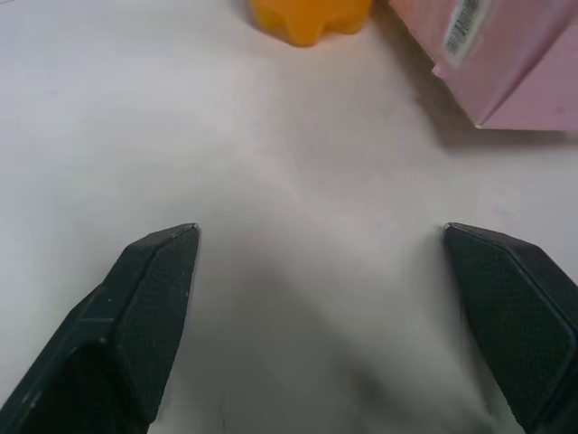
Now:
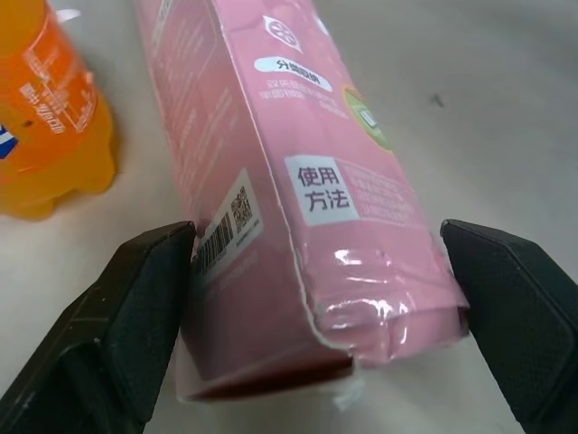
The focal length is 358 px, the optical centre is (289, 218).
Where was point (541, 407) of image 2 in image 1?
on the gripper
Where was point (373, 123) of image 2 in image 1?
out of view
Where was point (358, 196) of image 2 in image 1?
out of view
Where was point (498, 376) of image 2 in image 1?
on the gripper
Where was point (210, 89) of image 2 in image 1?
out of view
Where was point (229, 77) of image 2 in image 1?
out of view
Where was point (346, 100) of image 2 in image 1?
out of view
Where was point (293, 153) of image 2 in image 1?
out of view
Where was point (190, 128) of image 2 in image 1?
out of view
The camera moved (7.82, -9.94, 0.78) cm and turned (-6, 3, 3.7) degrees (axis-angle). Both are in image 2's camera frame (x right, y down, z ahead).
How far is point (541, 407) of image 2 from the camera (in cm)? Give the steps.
Same point in image 1: it moves with the camera, so can't triangulate
Estimated depth ≈ 6.3 cm
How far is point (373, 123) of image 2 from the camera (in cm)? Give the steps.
Same point in image 1: out of view, so can't triangulate
Estimated depth ≈ 10.5 cm
